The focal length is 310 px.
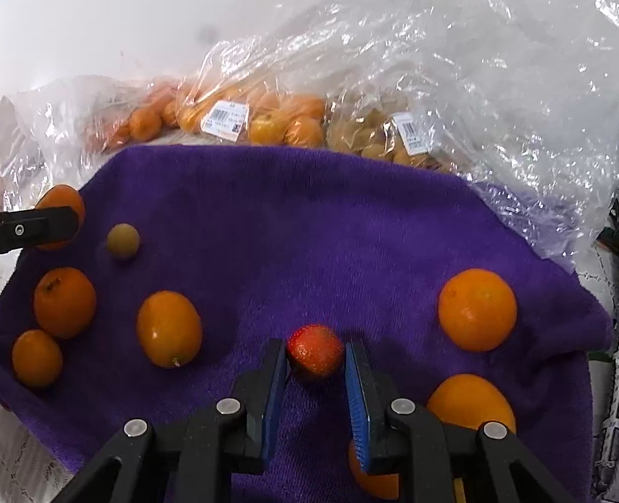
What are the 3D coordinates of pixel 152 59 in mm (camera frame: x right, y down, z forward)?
(-222, -275, 326)

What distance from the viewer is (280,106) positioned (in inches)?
9.86

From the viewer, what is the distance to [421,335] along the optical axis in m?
0.135

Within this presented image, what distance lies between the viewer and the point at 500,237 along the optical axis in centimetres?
15.5

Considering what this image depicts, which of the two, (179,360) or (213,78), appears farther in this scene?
(213,78)

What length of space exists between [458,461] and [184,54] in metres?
0.449

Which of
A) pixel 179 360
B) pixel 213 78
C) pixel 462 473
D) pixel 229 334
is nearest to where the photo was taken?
pixel 462 473

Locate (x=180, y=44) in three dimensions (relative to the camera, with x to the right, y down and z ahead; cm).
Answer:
(-16.7, -27.1, 30.4)

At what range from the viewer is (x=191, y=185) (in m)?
0.213

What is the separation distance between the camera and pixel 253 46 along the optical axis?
0.264m

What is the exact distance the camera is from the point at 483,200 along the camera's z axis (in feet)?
0.526

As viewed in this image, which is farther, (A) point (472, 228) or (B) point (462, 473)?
(A) point (472, 228)

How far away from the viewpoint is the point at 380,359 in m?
0.130

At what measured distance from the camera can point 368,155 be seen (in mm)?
221

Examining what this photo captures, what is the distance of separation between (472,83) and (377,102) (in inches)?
3.04

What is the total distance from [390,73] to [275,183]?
130mm

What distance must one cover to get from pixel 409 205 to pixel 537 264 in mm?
87

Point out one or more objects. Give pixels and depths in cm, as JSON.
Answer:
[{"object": "small green fruit", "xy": [122, 240], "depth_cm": 16.7}, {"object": "cloth", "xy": [309, 240], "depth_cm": 18.1}, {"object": "small red fruit", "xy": [315, 352], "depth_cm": 10.8}]
